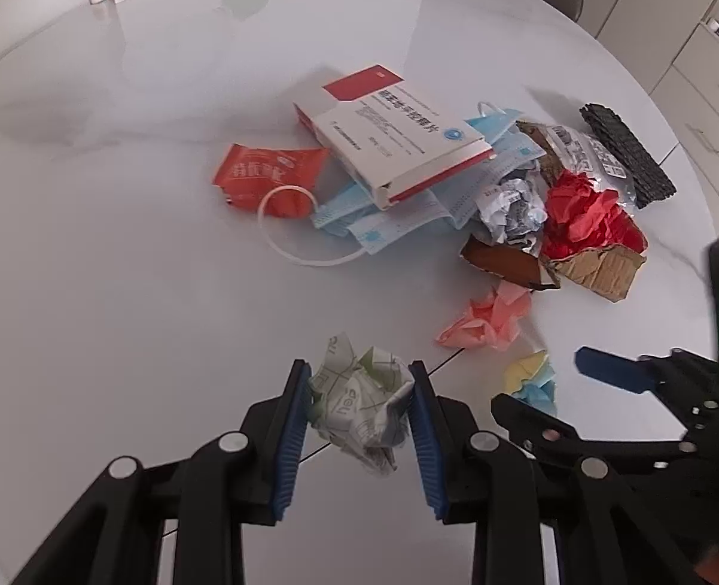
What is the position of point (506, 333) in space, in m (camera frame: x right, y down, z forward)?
(0.085, 0.024, 0.199)

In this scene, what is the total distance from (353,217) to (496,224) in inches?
3.45

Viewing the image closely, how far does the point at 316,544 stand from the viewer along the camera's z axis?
0.532ft

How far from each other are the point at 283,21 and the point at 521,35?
352 millimetres

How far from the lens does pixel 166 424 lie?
6.91 inches

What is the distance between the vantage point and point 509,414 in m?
0.158

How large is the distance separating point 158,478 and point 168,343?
14.2cm

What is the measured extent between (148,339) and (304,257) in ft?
0.361

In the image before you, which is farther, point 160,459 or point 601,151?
point 601,151

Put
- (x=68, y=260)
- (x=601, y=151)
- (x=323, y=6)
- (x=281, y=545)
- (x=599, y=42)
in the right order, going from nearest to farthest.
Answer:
(x=281, y=545) < (x=68, y=260) < (x=601, y=151) < (x=323, y=6) < (x=599, y=42)

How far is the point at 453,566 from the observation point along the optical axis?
0.163 m

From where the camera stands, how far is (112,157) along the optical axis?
23.9cm

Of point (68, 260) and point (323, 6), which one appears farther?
point (323, 6)

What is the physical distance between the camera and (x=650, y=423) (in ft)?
0.690

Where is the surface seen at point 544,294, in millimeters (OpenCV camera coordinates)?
(132, 2, 239)

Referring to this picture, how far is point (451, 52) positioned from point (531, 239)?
0.276m

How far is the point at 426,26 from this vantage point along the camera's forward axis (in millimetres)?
375

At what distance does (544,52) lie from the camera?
0.405 m

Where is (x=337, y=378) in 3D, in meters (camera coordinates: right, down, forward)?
(-0.008, 0.029, 0.124)

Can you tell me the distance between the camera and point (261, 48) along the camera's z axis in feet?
1.028

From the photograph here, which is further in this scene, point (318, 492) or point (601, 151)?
point (601, 151)

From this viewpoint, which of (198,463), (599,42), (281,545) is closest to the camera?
(198,463)

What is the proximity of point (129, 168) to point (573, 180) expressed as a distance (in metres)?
0.323
